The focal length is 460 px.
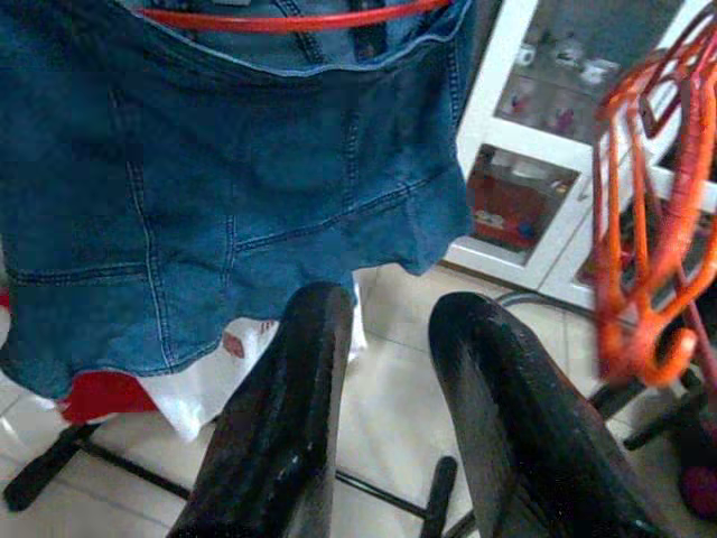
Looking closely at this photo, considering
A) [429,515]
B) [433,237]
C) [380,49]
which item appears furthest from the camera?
[429,515]

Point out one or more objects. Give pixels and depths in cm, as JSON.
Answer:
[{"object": "blue denim garment", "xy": [225, 202], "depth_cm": 36.4}]

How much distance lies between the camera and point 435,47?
1.113 feet

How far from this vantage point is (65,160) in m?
0.283

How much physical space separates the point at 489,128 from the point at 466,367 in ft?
3.117

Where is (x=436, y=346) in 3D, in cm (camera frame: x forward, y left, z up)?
(9.5, -1.7, -1.8)

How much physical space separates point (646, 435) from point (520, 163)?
2.030ft

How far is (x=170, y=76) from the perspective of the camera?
267mm

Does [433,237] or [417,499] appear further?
[417,499]

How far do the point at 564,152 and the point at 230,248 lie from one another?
791mm

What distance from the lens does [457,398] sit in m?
0.086

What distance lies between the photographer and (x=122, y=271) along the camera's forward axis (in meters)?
0.345

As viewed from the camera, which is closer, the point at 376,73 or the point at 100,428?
the point at 376,73

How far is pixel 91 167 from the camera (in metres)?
0.293

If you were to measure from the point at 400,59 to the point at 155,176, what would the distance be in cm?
19.2

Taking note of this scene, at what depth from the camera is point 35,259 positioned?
314 millimetres

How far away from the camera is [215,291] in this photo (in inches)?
15.74

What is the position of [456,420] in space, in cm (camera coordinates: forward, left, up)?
(8.9, -2.0, -3.2)
